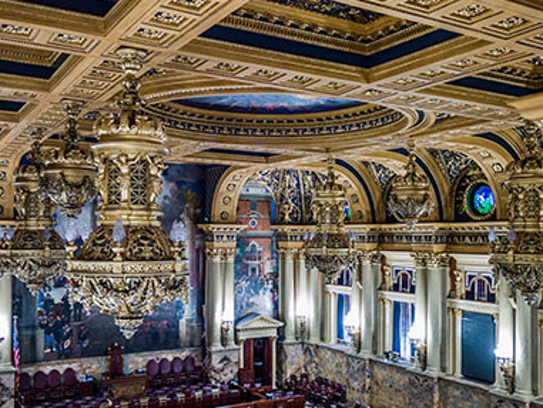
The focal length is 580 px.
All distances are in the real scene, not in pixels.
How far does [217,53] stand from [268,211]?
1883 cm

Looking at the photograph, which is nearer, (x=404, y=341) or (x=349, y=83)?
(x=349, y=83)

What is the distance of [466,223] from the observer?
754 inches

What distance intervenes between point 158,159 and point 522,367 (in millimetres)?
15158

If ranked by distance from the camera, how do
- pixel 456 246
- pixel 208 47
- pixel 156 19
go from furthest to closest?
pixel 456 246 > pixel 208 47 > pixel 156 19

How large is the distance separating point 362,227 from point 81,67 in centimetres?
1606

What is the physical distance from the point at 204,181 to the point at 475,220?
11.5 metres

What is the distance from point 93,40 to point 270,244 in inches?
788

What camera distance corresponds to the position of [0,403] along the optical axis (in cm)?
1938

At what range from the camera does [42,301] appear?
21.7 metres

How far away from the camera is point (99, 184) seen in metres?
6.43

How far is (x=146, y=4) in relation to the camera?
6.46 metres

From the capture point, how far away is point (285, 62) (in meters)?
8.79

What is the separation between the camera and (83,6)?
723 cm

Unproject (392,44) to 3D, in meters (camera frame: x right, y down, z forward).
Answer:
(1.87, -2.44, 9.07)

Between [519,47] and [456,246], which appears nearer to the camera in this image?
[519,47]

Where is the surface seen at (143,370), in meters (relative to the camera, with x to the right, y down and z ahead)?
(-5.17, 6.71, 23.39)

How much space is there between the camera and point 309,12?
336 inches

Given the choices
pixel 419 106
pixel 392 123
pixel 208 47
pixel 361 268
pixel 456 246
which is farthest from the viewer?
pixel 361 268

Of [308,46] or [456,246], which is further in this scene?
[456,246]

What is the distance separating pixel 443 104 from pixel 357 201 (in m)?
12.7

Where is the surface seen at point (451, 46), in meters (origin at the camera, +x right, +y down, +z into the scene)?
(2.51, -2.19, 8.21)

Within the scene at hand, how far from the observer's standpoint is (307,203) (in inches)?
1052
